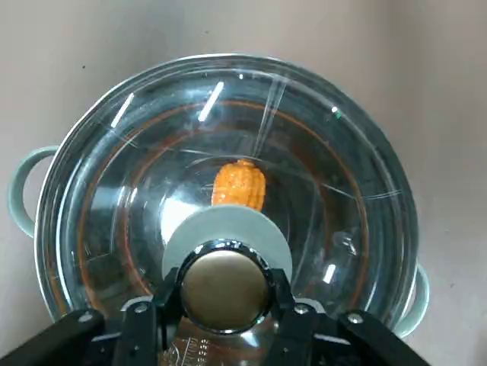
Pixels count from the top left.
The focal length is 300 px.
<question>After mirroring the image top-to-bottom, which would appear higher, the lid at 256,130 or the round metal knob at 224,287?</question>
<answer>The round metal knob.</answer>
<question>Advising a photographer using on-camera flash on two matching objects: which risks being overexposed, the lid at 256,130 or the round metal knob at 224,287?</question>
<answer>The round metal knob.</answer>
